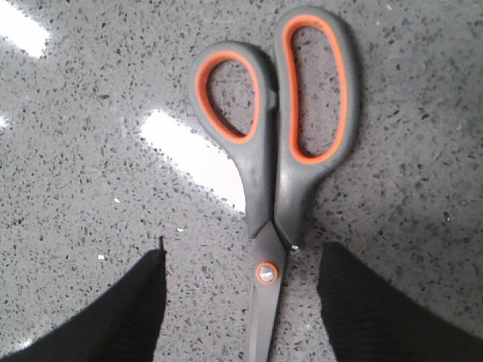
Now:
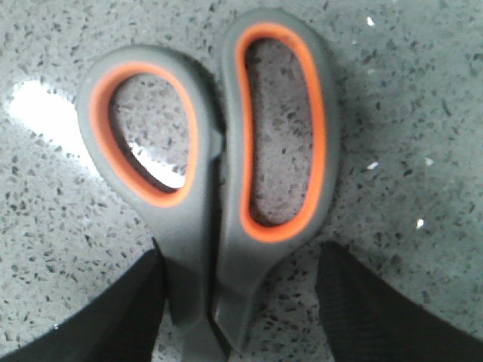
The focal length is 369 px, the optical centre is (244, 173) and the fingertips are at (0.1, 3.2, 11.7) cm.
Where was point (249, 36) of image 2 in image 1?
[291, 25]
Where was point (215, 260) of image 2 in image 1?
[275, 180]
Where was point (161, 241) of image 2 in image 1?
[239, 166]
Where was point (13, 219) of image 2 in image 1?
[155, 158]
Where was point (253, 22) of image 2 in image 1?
[294, 15]
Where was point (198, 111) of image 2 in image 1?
[258, 78]
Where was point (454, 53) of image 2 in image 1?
[458, 22]
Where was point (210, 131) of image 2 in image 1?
[267, 91]
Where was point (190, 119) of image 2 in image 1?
[254, 84]
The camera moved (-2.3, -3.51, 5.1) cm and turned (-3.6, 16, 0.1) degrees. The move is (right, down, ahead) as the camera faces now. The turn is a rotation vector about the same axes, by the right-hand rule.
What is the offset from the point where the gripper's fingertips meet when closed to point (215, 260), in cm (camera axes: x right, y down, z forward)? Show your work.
Same point in image 1: (275, 180)
Lens distortion: small
Without the rotation = (275, 180) rotated by (3.6, -16, -0.1) degrees = (171, 157)
Disparity in y = 157 - 260 = -103 px
Pixels from centre = 157 - 173 = -16 px
Depth = (focal length · move down - pixels from centre · move ahead) / disparity = (369 · (-3.51) - (-16) · 5.1) / (-103) = (-1295.19 - (-81.6)) / (-103) = -1213.59 / (-103) = 11.8 cm
Right of the camera = (x - centre x) · depth / focal length = (215 - 244) · 11.8 / 369 = -0.9 cm
Down from the camera = (y - centre y) · depth / focal length = (260 - 173) · 11.8 / 369 = 2.8 cm
Offset = (right, down, depth) - fingertips = (-0.9, 2.8, 11.8) - (0.1, 3.2, 11.7) = (-1.0, -0.4, 0.1) cm
Would closing now pinch that exact spot? yes
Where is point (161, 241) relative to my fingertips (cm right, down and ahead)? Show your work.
Same point in image 1: (239, 166)
Lens distortion: small
Without the rotation = (239, 166) rotated by (3.6, -16, -0.1) degrees = (132, 142)
Disparity in y = 142 - 241 = -99 px
Pixels from centre = 142 - 173 = -31 px
Depth = (focal length · move down - pixels from centre · move ahead) / disparity = (369 · (-3.51) - (-31) · 5.1) / (-99) = (-1295.19 - (-158.1)) / (-99) = -1137.09 / (-99) = 11.5 cm
Right of the camera = (x - centre x) · depth / focal length = (161 - 244) · 11.5 / 369 = -2.6 cm
Down from the camera = (y - centre y) · depth / focal length = (241 - 173) · 11.5 / 369 = 2.1 cm
Offset = (right, down, depth) - fingertips = (-2.6, 2.1, 11.5) - (0.1, 3.2, 11.7) = (-2.7, -1.1, -0.2) cm
Would closing now pinch that exact spot? maybe
